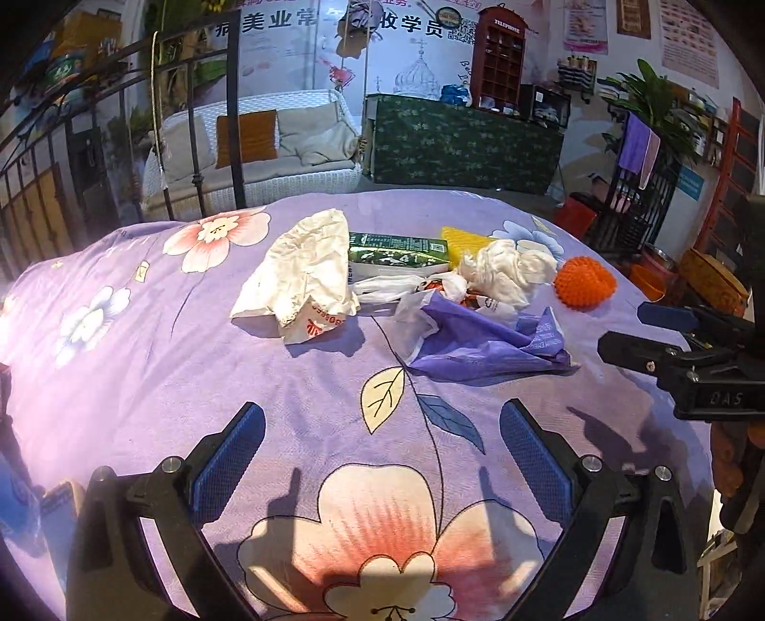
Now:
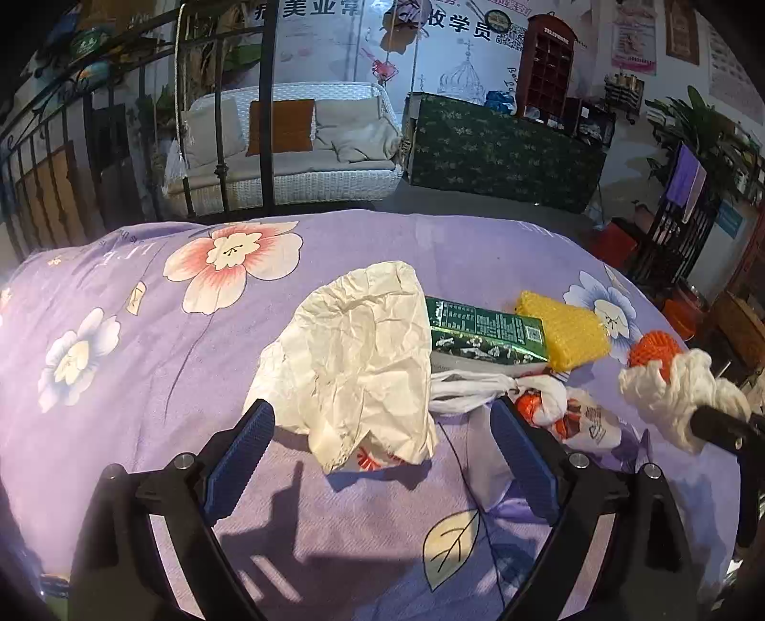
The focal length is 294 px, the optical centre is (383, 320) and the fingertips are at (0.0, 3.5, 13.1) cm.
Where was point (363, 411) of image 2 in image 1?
[307, 287]
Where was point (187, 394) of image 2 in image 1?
[188, 318]
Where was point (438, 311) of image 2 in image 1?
[363, 238]
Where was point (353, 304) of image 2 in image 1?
[303, 238]
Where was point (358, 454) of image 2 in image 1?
[307, 323]
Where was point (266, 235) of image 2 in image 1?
[242, 216]
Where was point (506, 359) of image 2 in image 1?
[415, 263]
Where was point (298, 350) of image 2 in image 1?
[268, 277]
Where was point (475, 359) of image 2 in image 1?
[391, 265]
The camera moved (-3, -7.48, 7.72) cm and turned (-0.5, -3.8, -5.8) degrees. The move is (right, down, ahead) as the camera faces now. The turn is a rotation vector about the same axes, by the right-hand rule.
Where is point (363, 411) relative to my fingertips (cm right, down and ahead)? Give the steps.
Match in image 1: (307, 287)
Lens distortion: small
With the camera's turn undone = (307, 287) rotated by (0.5, 3.8, 5.8) degrees = (331, 278)
Parallax in y = 278 − 411 = -133 px
Pixels from centre = 278 − 320 = -42 px
Depth = (focal length × move down − pixels from centre × move ahead) / parallax = (294 × (-7.48) − (-42) × 7.72) / (-133) = (-2199.12 − (-324.24)) / (-133) = -1874.88 / (-133) = 14.1 cm
Right of the camera = (x − centre x) × depth / focal length = (363 − 383) × 14.1 / 294 = -1.0 cm
Down from the camera = (y − centre y) × depth / focal length = (411 − 320) × 14.1 / 294 = 4.4 cm
From the fingertips = (right, down, depth) − fingertips = (-1.0, 4.4, 14.1) − (0.0, 3.5, 13.1) = (-1.0, 0.9, 1.0) cm
Between the fingers? maybe
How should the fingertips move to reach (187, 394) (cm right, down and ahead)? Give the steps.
Match in image 1: (188, 318)
Lens distortion: too large to triangulate
Depth ≈ 17.0 cm
Right of the camera ≈ -13.9 cm
Down from the camera ≈ 5.3 cm
From the fingertips = (right, down, depth) − fingertips = (-13.9, 5.3, 17.0) − (0.0, 3.5, 13.1) = (-13.9, 1.8, 3.9) cm
Between the fingers? no
